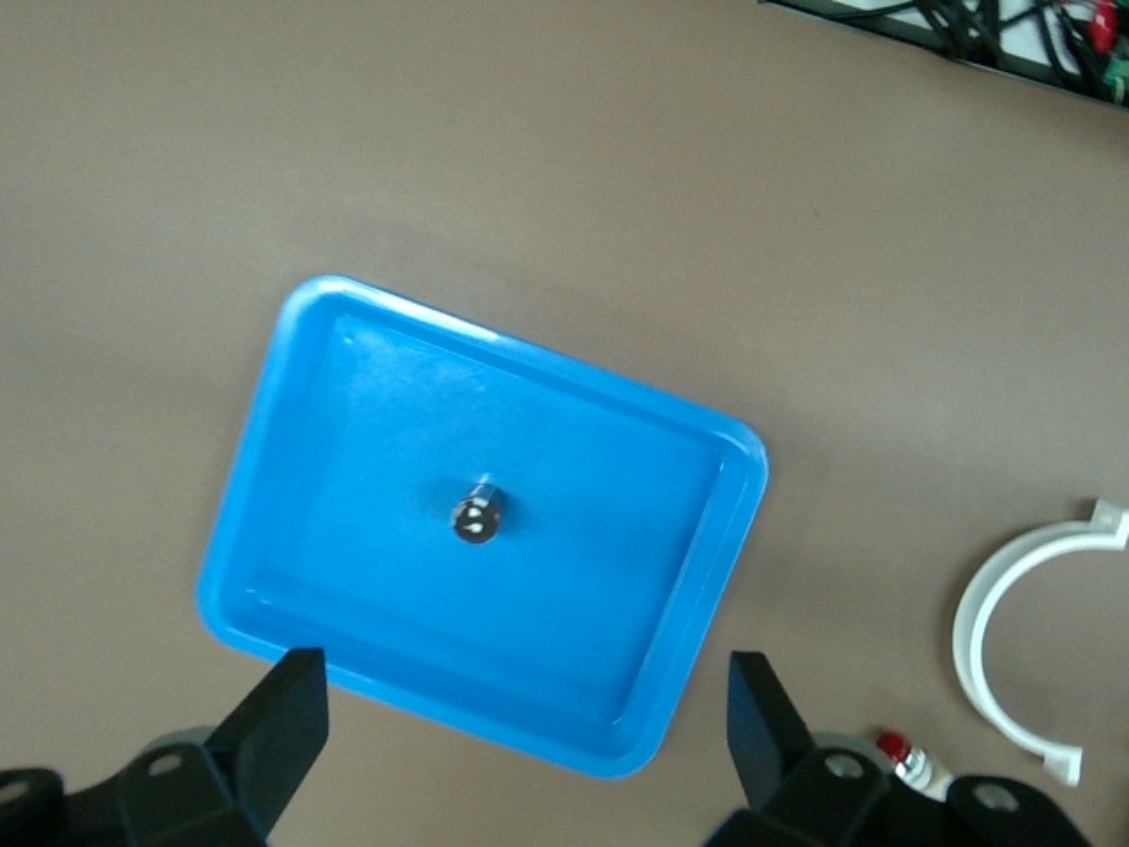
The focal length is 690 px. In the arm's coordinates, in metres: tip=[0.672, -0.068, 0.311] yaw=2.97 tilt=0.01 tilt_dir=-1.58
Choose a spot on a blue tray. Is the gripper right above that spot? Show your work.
Blue tray: at (547, 639)
Where the gripper would land: (556, 484)
Error right in the picture ~ -0.009 m
Error up in the picture ~ -0.113 m
Picture right, in the arm's axes = (cos(yaw), sin(yaw)) = (cos(2.97), sin(2.97)) = (-0.985, 0.171)
Picture up, in the arm's axes = (-sin(yaw), cos(yaw)) = (-0.171, -0.985)
Move = error right * picture right + error up * picture up = -0.009 * (-0.985, 0.171) + (-0.113) * (-0.171, -0.985) = (0.028, 0.110) m
Goal = tip + move = (0.672, -0.068) + (0.028, 0.110) = (0.700, 0.042) m
Length of the move = sqrt(0.028**2 + 0.110**2) = 0.114 m
Lined up (within 0.02 m)? 0.114 >= 0.02, so no
